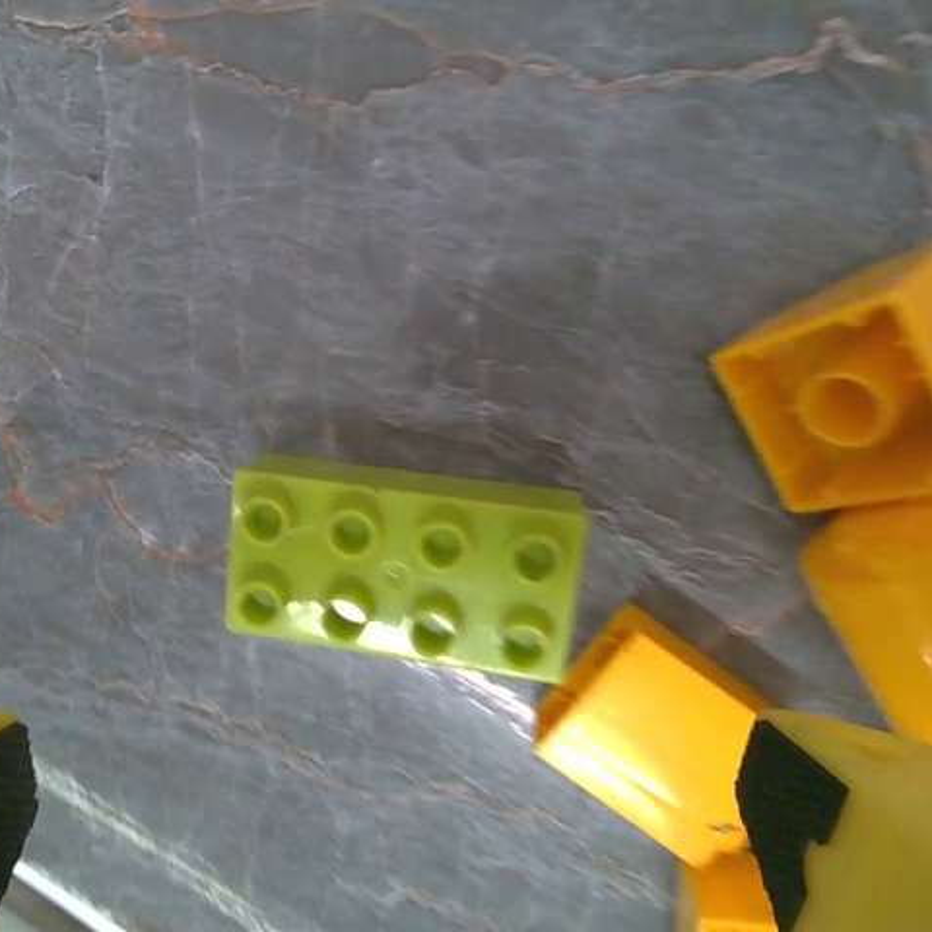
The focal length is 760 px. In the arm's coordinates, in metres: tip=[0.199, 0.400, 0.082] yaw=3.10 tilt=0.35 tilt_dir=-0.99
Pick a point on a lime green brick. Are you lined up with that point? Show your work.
Lime green brick: at (404, 567)
Going straight down, the gripper lands at: (434, 620)
Offset right in the picture ≈ -0.005 m
Offset up in the picture ≈ 0.008 m
Picture right, in the arm's axes = (cos(yaw), sin(yaw)) = (cos(3.10), sin(3.10)) = (-0.999, 0.042)
Picture up, in the arm's axes = (-sin(yaw), cos(yaw)) = (-0.042, -0.999)
Move = offset right × picture right + offset up × picture up = -0.005 × (-0.999, 0.042) + 0.008 × (-0.042, -0.999) = (0.005, -0.008) m
Target = tip + move = (0.199, 0.400) + (0.005, -0.008) = (0.204, 0.392) m
Length of the move = √(0.005² + (-0.008)²) = 0.009 m
Lined up (within 0.02 m)? 0.009 < 0.02, so yes
